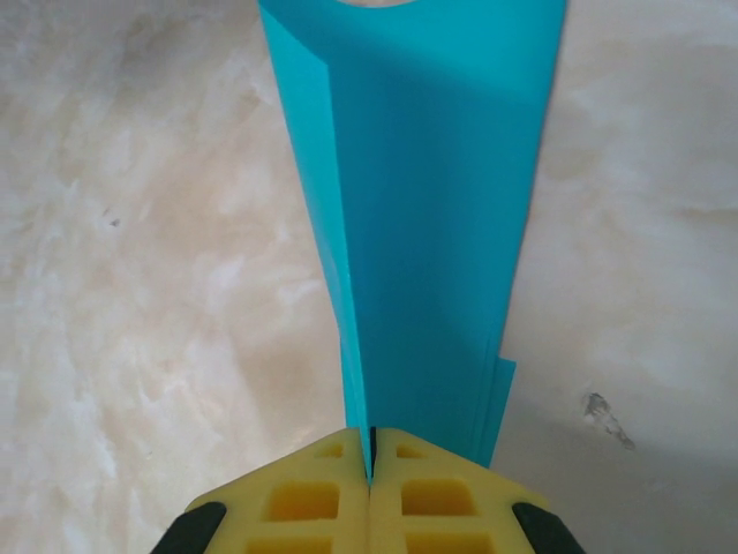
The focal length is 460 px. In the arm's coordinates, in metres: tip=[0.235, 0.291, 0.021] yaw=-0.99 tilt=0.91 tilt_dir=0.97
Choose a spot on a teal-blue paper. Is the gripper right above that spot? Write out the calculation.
Teal-blue paper: at (413, 103)
Where the gripper would land: (395, 453)
Offset right in the image ≈ 0.012 m
Offset up in the image ≈ 0.089 m
Image right, in the arm's axes = (cos(yaw), sin(yaw)) = (cos(-0.99), sin(-0.99)) = (0.549, -0.836)
Image up, in the arm's axes = (-sin(yaw), cos(yaw)) = (0.836, 0.549)
Move = offset right * image right + offset up * image up = 0.012 * (0.549, -0.836) + 0.089 * (0.836, 0.549) = (0.081, 0.039) m
Target = tip + move = (0.235, 0.291) + (0.081, 0.039) = (0.316, 0.330) m
Length of the move = sqrt(0.081^2 + 0.039^2) = 0.090 m
Lined up (within 0.02 m)? 0.090 >= 0.02, so no
